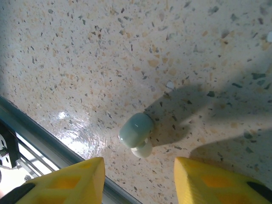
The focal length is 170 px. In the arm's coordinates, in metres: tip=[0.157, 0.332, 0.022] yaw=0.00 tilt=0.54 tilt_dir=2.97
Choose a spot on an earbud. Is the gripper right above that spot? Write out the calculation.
Earbud: at (137, 132)
Where the gripper would land: (144, 158)
Gap right in the picture ≈ -0.001 m
Gap up in the picture ≈ 0.021 m
Picture right, in the arm's axes = (cos(yaw), sin(yaw)) = (cos(0.00), sin(0.00)) = (1.000, 0.000)
Picture up, in the arm's axes = (-sin(yaw), cos(yaw)) = (0.000, 1.000)
Move = gap right × picture right + gap up × picture up = -0.001 × (1.000, 0.000) + 0.021 × (0.000, 1.000) = (-0.001, 0.021) m
Goal = tip + move = (0.157, 0.332) + (-0.001, 0.021) = (0.156, 0.353) m
Length of the move = √((-0.001)² + 0.021²) = 0.021 m
Lined up (within 0.02 m)? 0.021 ≥ 0.02, so no
